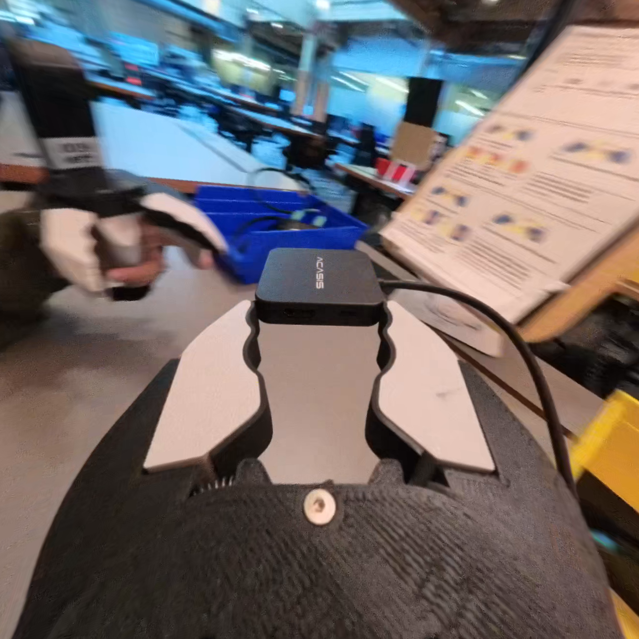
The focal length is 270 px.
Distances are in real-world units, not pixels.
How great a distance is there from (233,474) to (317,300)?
0.249 feet

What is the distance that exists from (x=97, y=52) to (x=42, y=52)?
6.306 m

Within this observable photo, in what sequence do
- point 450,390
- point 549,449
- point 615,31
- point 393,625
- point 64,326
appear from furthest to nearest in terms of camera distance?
point 615,31, point 549,449, point 64,326, point 450,390, point 393,625

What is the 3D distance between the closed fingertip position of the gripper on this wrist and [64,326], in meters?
0.340

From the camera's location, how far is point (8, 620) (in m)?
0.150

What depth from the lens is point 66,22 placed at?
3780mm

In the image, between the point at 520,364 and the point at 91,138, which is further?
the point at 520,364

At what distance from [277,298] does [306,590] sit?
3.89 inches

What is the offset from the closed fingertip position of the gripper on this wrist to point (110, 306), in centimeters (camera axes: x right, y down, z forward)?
(-27.5, -1.0, 20.7)

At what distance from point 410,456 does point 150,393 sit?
7.3 cm

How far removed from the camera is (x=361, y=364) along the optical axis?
38.6cm

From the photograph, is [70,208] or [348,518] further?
[70,208]

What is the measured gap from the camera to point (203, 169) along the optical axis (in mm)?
819

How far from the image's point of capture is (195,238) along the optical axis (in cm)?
22.9

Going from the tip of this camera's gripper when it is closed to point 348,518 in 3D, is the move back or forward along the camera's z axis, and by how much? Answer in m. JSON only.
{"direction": "back", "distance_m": 0.096}

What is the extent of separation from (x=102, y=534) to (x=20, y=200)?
730 millimetres

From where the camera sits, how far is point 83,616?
3.8 centimetres

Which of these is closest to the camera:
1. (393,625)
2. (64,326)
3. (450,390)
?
(393,625)

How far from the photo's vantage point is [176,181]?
68.1 centimetres

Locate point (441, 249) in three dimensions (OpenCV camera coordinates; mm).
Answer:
(208, -119, 456)

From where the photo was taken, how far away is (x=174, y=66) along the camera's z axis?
467.1cm

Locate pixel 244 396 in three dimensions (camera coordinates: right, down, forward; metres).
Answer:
(-0.022, 0.022, 0.077)

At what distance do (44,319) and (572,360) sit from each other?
2308 millimetres

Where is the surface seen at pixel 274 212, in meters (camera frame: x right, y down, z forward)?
(-0.108, -0.254, 0.638)

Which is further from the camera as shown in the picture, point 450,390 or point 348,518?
point 450,390

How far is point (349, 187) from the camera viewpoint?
2.251 metres

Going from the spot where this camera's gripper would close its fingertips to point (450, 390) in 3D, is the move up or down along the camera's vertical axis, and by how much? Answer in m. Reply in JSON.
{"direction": "down", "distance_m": 0.029}
